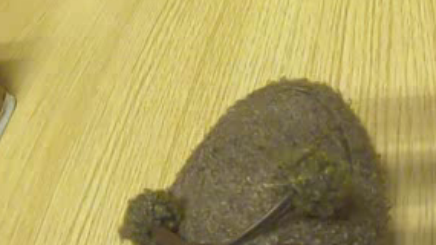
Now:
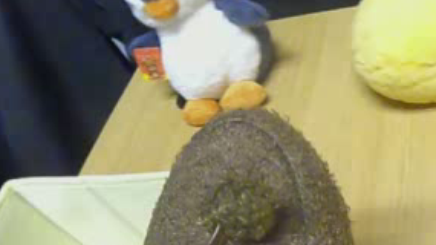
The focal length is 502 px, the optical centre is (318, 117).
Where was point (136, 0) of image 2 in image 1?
out of view
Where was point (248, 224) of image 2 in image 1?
moved
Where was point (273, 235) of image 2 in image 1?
moved
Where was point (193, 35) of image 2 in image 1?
out of view
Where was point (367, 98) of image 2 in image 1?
out of view
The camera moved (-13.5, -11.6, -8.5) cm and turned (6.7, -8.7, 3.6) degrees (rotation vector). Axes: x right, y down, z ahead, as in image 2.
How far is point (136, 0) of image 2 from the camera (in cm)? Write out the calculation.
Match in image 1: out of view, so can't triangulate
Depth by eye ≈ 51.0 cm
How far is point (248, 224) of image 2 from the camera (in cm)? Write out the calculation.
Match in image 1: it moved, so can't triangulate
Depth by eye ≈ 12.9 cm
